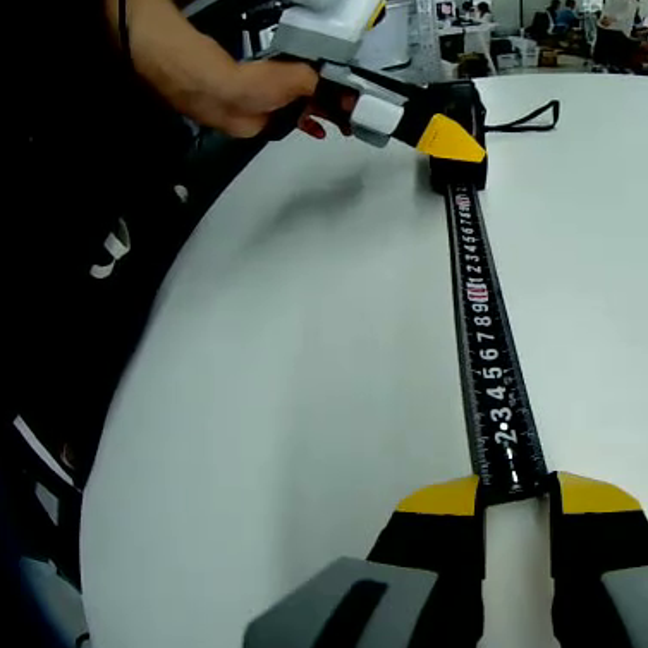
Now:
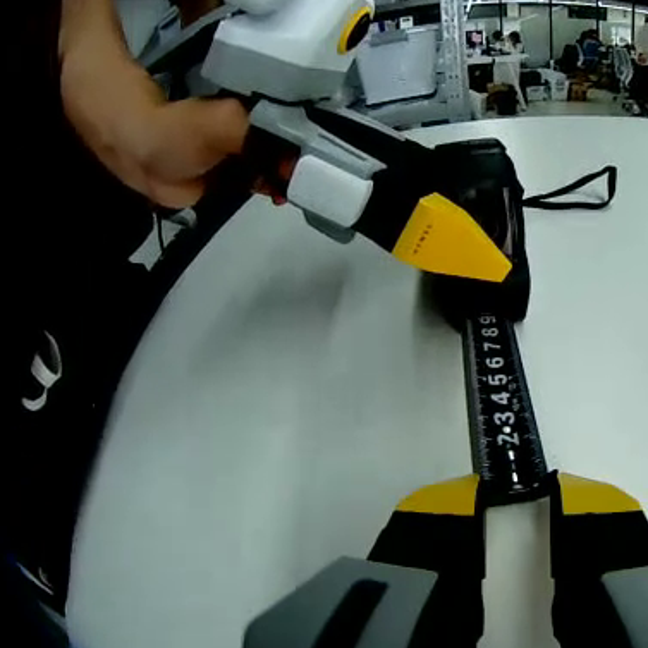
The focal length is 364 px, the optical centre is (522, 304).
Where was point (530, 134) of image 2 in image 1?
[501, 89]
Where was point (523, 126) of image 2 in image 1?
[495, 83]
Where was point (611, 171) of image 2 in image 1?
[555, 103]
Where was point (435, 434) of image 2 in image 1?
[432, 242]
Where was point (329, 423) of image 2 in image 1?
[358, 249]
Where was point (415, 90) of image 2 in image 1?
[389, 60]
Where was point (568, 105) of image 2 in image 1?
[538, 70]
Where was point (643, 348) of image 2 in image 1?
[569, 198]
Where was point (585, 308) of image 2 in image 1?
[530, 181]
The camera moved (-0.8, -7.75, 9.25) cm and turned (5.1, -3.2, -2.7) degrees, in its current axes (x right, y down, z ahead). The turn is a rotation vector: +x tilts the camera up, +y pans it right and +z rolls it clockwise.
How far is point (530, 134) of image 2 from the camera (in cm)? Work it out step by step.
Same point in image 1: (501, 89)
Lens distortion: too large to triangulate
Depth ~ 49.2 cm
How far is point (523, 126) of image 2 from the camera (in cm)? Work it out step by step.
Same point in image 1: (495, 83)
Lens distortion: too large to triangulate
Depth ~ 53.6 cm
